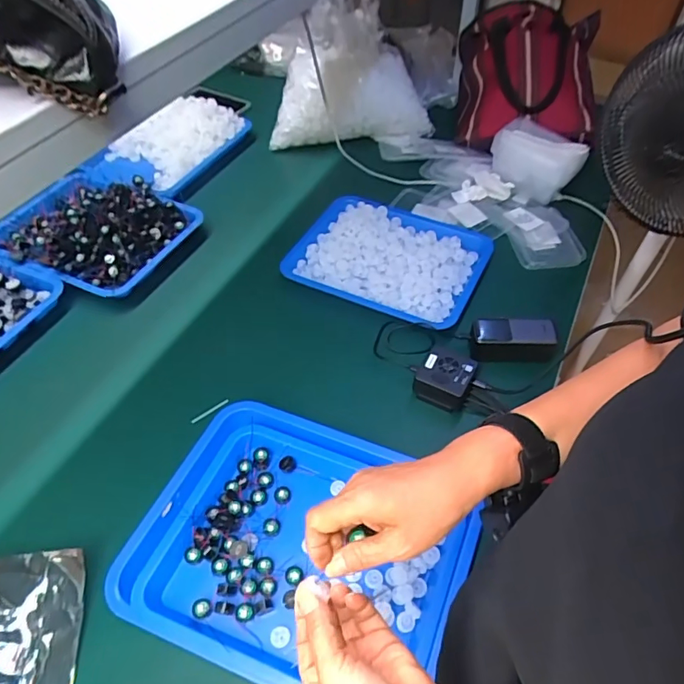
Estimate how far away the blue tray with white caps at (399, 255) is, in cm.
88.4
